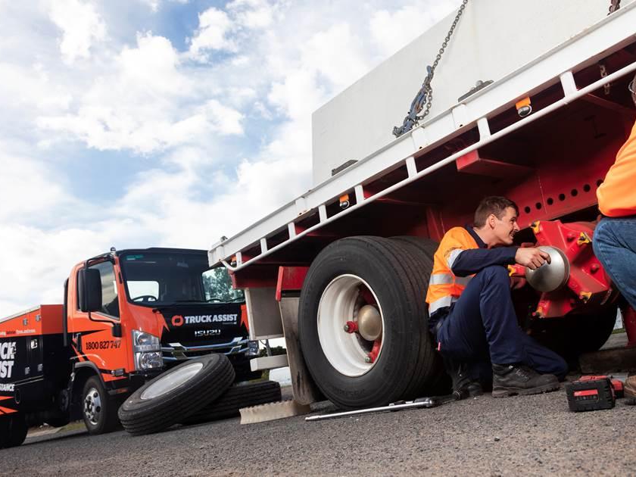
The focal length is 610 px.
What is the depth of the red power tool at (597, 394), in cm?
221.3
